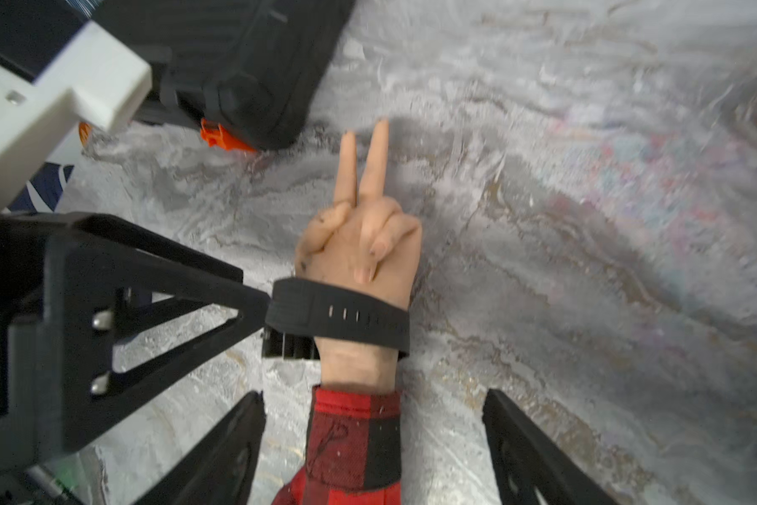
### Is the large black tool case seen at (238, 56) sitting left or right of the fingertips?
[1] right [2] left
2

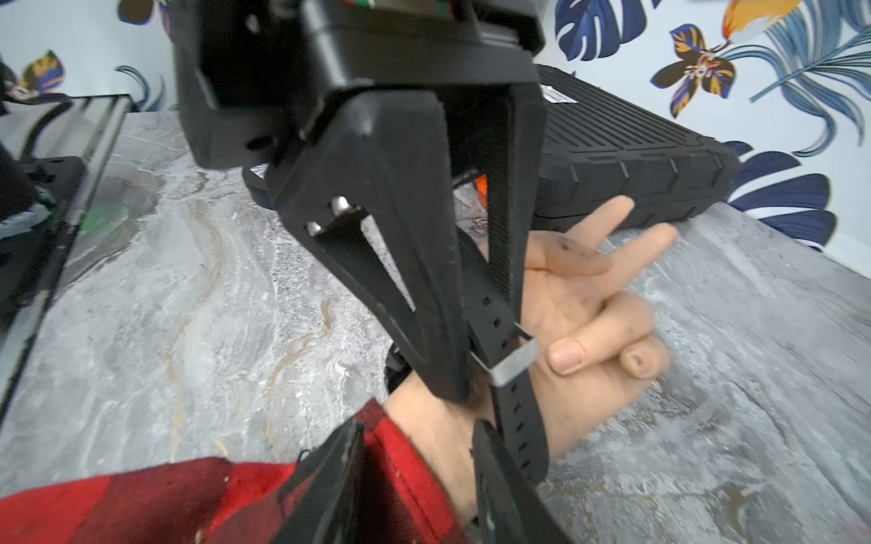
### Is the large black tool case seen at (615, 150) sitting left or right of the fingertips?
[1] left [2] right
2

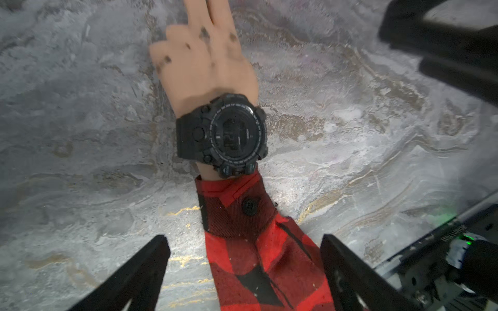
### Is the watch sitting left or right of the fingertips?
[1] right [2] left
2

